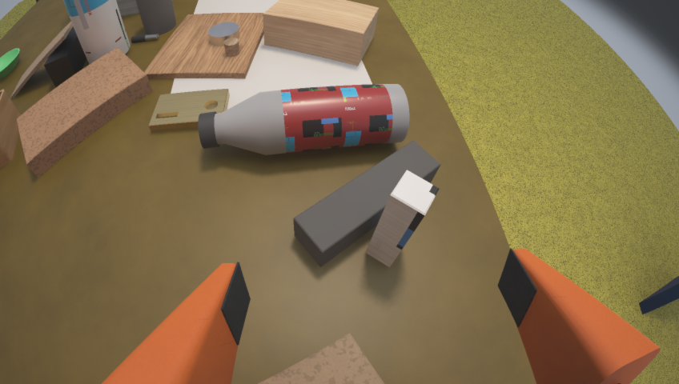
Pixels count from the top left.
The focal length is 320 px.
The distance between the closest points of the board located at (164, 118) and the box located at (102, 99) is 1 inch.
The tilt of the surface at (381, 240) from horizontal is 90°.
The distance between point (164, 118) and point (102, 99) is 3 inches.
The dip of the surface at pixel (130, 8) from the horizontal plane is 81°.
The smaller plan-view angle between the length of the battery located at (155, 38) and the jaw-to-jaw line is 0°.
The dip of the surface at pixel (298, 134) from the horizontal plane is 69°.
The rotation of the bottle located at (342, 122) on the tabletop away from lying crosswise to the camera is 12°.
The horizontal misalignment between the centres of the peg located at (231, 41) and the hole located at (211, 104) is 4 inches.
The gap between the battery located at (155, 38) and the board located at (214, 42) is 1 inch.
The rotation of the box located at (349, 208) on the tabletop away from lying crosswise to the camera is 40°.
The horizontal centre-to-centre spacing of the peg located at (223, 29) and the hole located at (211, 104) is 5 inches.
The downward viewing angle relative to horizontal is 57°.
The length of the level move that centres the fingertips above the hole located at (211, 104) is 9 inches.
